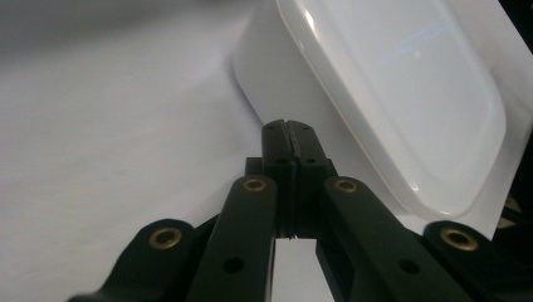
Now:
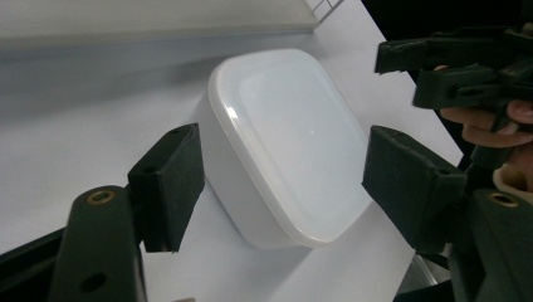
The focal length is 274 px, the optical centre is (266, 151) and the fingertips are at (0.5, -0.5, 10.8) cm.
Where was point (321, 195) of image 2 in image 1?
[441, 147]
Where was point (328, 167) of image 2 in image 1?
[444, 105]
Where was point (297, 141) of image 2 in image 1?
[401, 65]
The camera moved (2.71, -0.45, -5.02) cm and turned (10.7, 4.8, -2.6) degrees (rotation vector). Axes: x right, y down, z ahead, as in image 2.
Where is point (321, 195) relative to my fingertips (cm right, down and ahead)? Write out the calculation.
Match in image 1: (441, 147)
Lens distortion: small
Without the rotation = (441, 147) rotated by (-10.7, -4.8, 2.6) degrees = (412, 205)
Parallax in x = 412 - 321 = 91 px
Pixels from centre = 412 - 266 = 146 px
Depth = (focal length * move right - pixels from centre * move ahead) / parallax = (274 * 2.71 - 146 * (-5.02)) / 91 = (742.54 - (-732.92)) / 91 = 1475.46 / 91 = 16.2 cm
Right of the camera = (x - centre x) * depth / focal length = (321 - 266) * 16.2 / 274 = 3.3 cm
Down from the camera = (y - centre y) * depth / focal length = (195 - 151) * 16.2 / 274 = 2.6 cm
Offset = (right, down, depth) - fingertips = (3.3, 2.6, 16.2) - (0.5, -0.5, 10.8) = (2.8, 3.1, 5.4) cm
Between the fingers? no
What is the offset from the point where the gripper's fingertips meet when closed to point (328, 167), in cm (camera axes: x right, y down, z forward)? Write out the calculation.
Match in image 1: (444, 105)
Lens distortion: small
Without the rotation = (444, 105) rotated by (-10.7, -4.8, 2.6) degrees = (412, 165)
Parallax in x = 412 - 328 = 84 px
Pixels from centre = 412 - 266 = 146 px
Depth = (focal length * move right - pixels from centre * move ahead) / parallax = (274 * 2.71 - 146 * (-5.02)) / 84 = (742.54 - (-732.92)) / 84 = 1475.46 / 84 = 17.6 cm
Right of the camera = (x - centre x) * depth / focal length = (328 - 266) * 17.6 / 274 = 4.0 cm
Down from the camera = (y - centre y) * depth / focal length = (167 - 151) * 17.6 / 274 = 1.0 cm
Offset = (right, down, depth) - fingertips = (4.0, 1.0, 17.6) - (0.5, -0.5, 10.8) = (3.5, 1.5, 6.8) cm
Between the fingers? no
